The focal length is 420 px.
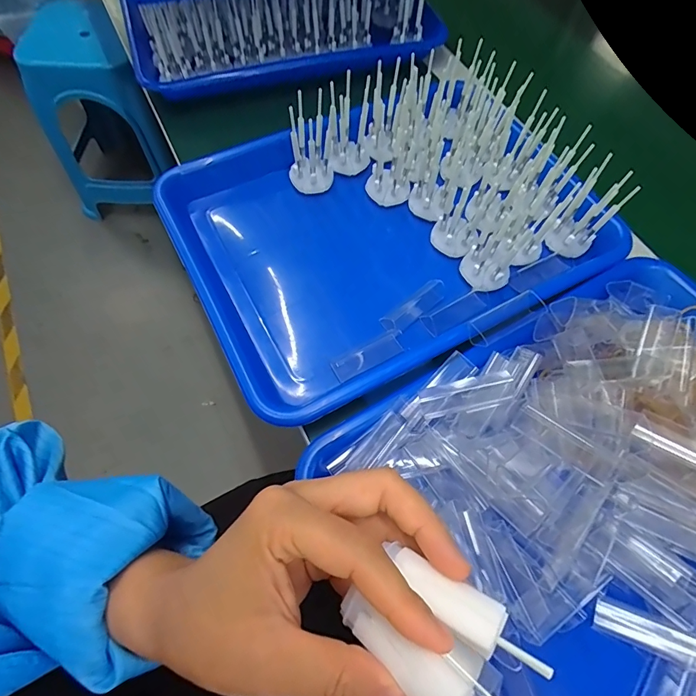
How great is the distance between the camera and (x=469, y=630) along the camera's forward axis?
5.98 inches

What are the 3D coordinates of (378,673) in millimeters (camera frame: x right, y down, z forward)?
(11, 117, 150)

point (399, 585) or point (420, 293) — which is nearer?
point (399, 585)

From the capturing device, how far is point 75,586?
0.190 metres

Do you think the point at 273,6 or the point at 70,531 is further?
the point at 273,6

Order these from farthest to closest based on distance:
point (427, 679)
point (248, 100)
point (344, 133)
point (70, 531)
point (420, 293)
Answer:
point (248, 100)
point (344, 133)
point (420, 293)
point (70, 531)
point (427, 679)

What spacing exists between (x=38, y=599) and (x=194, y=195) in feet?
0.981

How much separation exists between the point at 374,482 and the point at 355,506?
0.043ft

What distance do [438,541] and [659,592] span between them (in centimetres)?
15.9

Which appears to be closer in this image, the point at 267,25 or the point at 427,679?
the point at 427,679

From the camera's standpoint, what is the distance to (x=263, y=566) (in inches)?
6.25

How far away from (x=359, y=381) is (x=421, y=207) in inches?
7.00

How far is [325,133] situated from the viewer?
1.150ft

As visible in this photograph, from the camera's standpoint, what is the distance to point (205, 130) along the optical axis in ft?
1.489

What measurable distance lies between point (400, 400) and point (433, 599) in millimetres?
115

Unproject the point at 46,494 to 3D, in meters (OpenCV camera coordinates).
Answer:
(-0.169, 0.082, 0.233)

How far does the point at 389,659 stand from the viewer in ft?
0.505

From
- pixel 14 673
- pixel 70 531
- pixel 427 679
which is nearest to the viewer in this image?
pixel 427 679

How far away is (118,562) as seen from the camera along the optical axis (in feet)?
0.657

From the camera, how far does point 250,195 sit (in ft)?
1.234

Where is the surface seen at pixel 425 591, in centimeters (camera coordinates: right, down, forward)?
(3.0, 9.5, 16.1)

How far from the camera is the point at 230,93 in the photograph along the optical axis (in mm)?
428

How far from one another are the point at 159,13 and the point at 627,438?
1.676 feet
